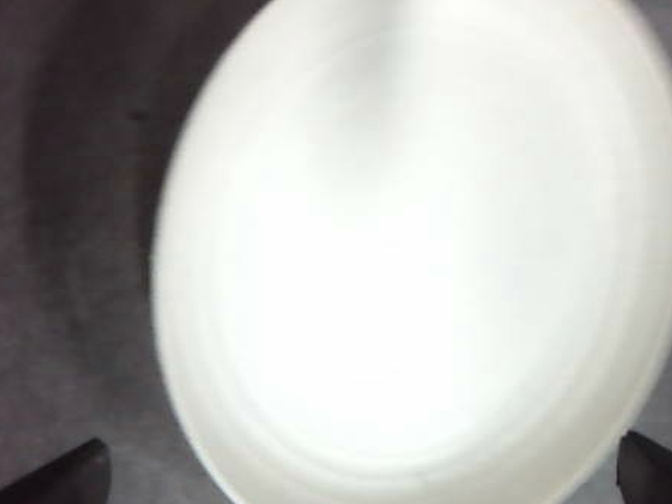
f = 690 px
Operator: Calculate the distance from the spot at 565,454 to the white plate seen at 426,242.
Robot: 10.3cm
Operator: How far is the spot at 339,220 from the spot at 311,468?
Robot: 8.5cm
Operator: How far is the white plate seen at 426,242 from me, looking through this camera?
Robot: 24.0cm
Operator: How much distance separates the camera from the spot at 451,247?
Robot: 24.6cm
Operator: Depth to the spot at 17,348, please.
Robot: 18.7cm
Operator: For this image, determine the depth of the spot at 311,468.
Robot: 23.1cm
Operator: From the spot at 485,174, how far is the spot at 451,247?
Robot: 2.9cm
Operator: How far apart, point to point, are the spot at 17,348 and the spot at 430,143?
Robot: 14.1cm
